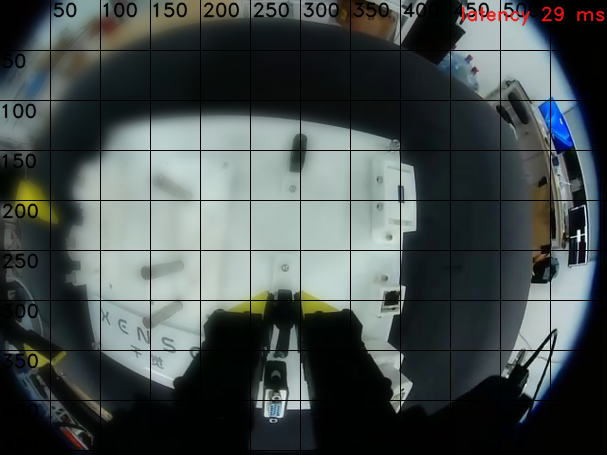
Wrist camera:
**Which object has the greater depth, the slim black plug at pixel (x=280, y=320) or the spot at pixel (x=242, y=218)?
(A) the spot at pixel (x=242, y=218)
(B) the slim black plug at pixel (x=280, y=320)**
(A) the spot at pixel (x=242, y=218)

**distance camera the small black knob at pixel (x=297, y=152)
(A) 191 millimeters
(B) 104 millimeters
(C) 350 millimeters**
(B) 104 millimeters

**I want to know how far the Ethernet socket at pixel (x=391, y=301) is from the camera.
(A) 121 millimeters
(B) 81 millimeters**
(A) 121 millimeters

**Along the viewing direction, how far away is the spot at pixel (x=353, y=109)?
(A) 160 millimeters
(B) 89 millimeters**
(A) 160 millimeters

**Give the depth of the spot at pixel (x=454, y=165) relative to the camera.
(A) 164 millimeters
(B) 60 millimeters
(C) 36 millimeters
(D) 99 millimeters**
(A) 164 millimeters

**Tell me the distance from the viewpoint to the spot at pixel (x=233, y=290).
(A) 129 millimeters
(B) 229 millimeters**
(A) 129 millimeters

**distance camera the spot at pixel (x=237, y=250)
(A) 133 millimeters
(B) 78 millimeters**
(A) 133 millimeters

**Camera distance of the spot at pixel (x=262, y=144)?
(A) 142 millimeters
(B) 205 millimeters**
(A) 142 millimeters

